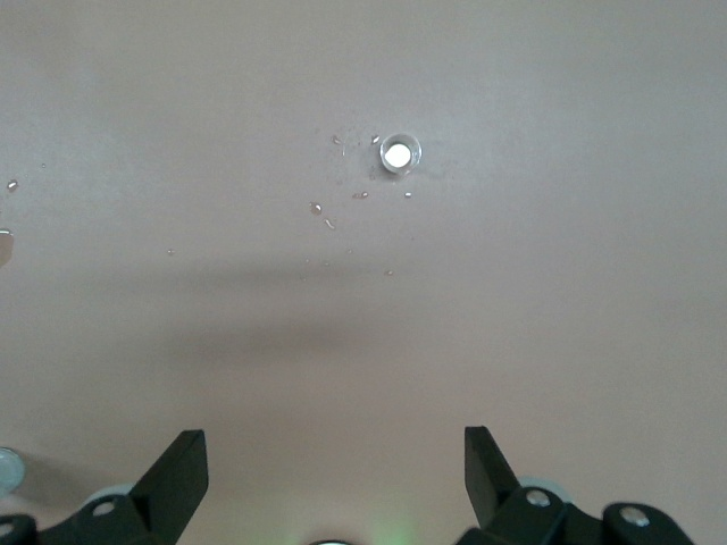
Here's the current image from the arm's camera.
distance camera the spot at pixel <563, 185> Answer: 60.6 cm
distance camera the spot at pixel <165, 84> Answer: 58.4 cm
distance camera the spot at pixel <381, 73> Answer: 58.1 cm
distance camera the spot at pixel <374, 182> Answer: 60.7 cm
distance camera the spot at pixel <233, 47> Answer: 57.6 cm
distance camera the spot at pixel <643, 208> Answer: 61.0 cm
